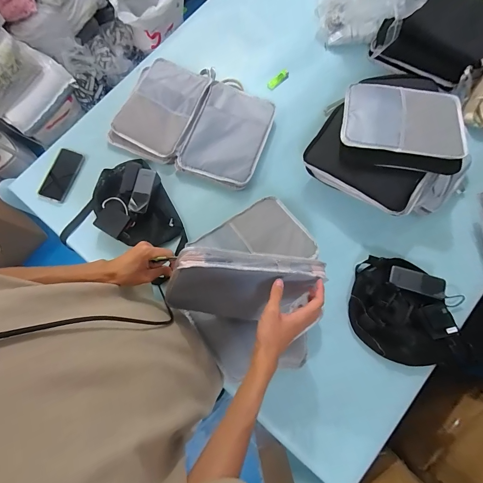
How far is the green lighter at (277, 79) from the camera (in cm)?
90.7
